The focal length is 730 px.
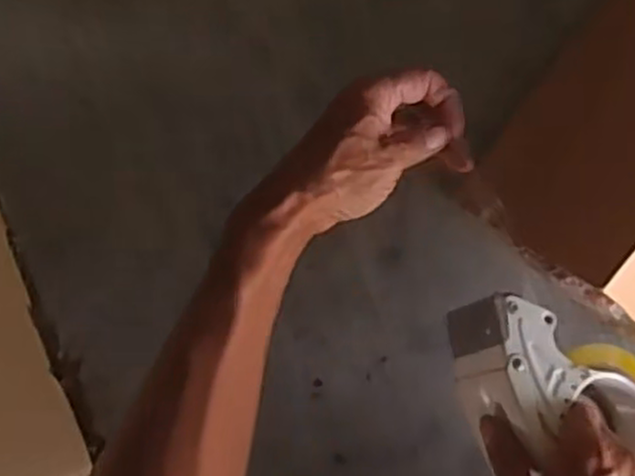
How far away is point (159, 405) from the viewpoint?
14.81 inches

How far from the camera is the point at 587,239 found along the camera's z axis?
43.6 cm

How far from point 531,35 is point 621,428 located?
301 millimetres

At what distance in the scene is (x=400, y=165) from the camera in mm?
440

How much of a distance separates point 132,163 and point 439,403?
32.8 cm

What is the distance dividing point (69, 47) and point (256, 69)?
167 mm

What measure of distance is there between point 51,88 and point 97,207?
0.363ft

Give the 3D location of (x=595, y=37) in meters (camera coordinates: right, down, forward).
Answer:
(0.207, -0.149, 0.533)

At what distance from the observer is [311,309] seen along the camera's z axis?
0.619 metres

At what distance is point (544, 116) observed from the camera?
532 millimetres

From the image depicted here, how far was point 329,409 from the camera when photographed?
61.8 centimetres

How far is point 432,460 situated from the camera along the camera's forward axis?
23.87 inches

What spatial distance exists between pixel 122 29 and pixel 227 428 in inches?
15.70

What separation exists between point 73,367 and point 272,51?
315 millimetres

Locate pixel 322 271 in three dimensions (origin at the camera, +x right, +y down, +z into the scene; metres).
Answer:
(0.005, 0.028, 0.615)

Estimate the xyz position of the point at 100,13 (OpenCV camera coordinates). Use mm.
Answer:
(-188, -197, 642)

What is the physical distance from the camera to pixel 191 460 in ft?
1.188

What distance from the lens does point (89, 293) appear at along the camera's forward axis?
0.637m
